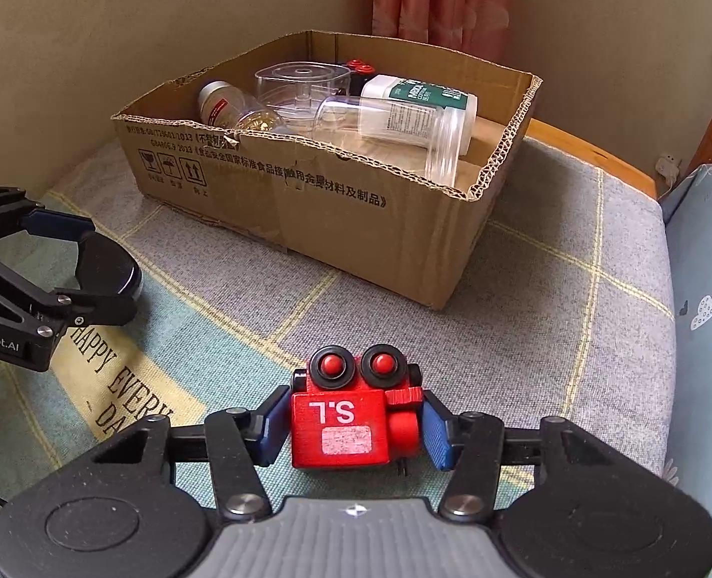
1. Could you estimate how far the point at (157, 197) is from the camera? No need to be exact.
About 252 millimeters.
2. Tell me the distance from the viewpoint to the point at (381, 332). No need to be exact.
About 190 millimeters.
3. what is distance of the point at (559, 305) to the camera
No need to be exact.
About 202 millimeters.
